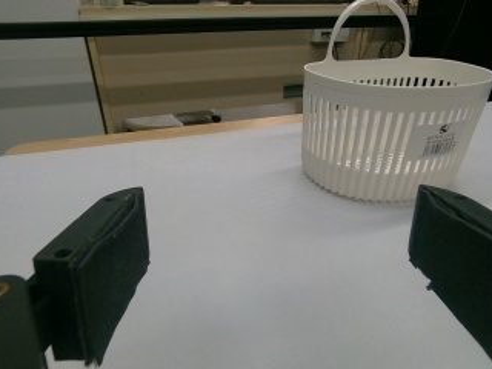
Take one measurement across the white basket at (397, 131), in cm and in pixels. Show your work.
True size ~ 14.6 cm
Edges: (304, 72), (469, 140)
Size in the image = sqrt((469 - 304)**2 + (140 - 72)**2) = 178 px
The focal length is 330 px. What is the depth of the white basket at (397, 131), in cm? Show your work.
Depth = focal length * true size / size in the image = 330 * 14.6 / 178 = 27.1 cm
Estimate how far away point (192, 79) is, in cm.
141.3
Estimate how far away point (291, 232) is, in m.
0.254
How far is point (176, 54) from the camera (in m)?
1.339
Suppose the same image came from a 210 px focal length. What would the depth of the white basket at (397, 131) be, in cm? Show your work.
Depth = focal length * true size / size in the image = 210 * 14.6 / 178 = 17.2 cm
